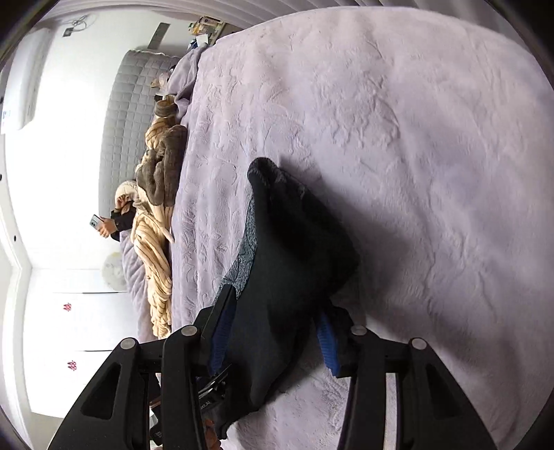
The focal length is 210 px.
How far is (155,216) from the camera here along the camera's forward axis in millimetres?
597

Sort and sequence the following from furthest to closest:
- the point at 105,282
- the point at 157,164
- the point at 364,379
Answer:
the point at 105,282 → the point at 157,164 → the point at 364,379

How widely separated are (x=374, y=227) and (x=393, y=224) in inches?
0.47

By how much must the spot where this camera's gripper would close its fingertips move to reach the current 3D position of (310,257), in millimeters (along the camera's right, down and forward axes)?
(21, -24, -9)

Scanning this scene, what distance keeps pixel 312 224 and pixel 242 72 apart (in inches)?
10.21

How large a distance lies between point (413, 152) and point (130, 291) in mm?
1418

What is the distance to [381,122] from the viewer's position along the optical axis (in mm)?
104

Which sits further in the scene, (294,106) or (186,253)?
(186,253)

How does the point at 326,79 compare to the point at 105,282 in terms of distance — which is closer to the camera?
the point at 326,79

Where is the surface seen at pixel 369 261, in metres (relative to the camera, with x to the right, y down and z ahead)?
(0.057, 0.016, 0.117)

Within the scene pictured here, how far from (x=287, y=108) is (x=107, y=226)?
126.0 cm

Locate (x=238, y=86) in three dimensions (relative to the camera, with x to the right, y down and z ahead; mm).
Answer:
(-48, -212, 245)

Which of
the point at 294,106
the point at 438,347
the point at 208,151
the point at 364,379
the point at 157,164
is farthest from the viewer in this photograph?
the point at 157,164

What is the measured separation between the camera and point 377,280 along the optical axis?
112mm

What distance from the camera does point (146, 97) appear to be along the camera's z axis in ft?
3.525

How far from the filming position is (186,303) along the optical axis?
395 millimetres

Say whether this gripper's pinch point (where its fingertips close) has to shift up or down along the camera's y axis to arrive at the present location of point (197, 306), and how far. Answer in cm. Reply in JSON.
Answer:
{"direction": "down", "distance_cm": 10.3}

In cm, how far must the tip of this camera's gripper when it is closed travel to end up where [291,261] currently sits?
2.5

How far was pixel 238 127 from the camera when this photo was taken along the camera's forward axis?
0.243m

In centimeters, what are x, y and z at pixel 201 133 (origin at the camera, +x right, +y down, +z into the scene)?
(-12.9, -18.7, 34.2)

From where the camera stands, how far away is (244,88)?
0.232 meters

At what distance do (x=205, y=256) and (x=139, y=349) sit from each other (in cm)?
26.4

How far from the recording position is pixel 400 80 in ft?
0.287

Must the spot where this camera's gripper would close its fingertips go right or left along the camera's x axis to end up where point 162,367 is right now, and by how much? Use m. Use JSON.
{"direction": "left", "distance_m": 0.039}

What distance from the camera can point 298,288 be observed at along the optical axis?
114 millimetres

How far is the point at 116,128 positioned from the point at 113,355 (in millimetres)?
1764

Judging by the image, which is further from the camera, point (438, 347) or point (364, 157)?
point (364, 157)
